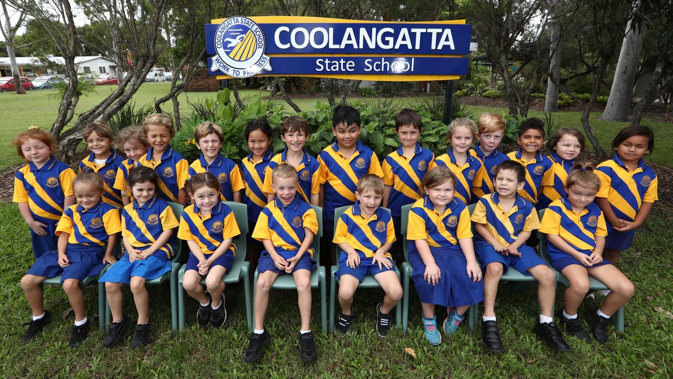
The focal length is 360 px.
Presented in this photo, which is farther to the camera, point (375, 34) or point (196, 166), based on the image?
point (375, 34)

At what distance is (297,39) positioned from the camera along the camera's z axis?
3898mm

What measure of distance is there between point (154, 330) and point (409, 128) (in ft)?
7.94

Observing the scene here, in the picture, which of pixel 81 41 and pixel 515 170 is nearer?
pixel 515 170

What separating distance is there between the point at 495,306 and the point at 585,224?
0.89 m

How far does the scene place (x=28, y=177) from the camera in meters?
2.81

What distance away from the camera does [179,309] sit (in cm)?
253

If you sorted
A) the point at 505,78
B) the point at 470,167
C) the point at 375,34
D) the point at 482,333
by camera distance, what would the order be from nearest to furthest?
the point at 482,333 < the point at 470,167 < the point at 375,34 < the point at 505,78

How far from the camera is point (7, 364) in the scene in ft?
7.45

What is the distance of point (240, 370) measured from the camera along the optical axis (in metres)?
2.26

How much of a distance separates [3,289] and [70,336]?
1050 mm

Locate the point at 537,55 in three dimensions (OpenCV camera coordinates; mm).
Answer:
(3184, -2127, 5750)

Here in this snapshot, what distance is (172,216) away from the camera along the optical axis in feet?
8.84

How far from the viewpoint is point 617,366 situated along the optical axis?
7.39ft

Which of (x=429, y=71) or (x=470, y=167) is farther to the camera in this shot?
(x=429, y=71)

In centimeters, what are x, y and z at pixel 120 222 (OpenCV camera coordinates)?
(-160, 25, 270)

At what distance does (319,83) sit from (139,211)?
14599 millimetres

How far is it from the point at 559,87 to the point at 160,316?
20.1 ft

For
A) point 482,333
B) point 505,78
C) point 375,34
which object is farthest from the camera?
point 505,78

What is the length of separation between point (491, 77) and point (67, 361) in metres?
22.0

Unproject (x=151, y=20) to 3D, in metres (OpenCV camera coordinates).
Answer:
(-3.09, -2.83, 6.08)

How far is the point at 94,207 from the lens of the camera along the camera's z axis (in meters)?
2.67

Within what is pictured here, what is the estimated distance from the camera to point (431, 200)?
2584 millimetres
